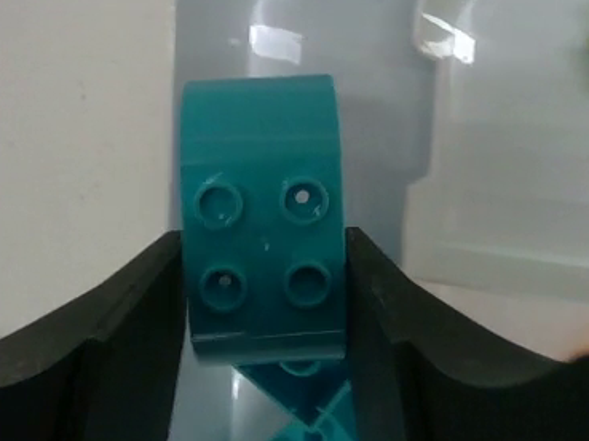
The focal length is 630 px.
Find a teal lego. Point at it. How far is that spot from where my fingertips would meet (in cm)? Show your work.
Where the fingertips would meet: pixel (263, 242), depth ≈ 14.9 cm
Teal lego: pixel (259, 139), depth ≈ 12.3 cm
Forward = object depth − fingertip depth = 12.3 − 14.9 = -2.6 cm
Right of the fingertips ≈ 0.0 cm
Down from the fingertips ≈ -2.3 cm
Distance = √(forward² + right² + down²) = √((-2.6)² + 0.0² + (-2.3)²) = 3.5 cm
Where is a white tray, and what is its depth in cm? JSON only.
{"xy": [572, 189], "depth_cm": 16.8}
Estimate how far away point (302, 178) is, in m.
0.121
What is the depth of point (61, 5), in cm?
25.6
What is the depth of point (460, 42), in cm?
17.8
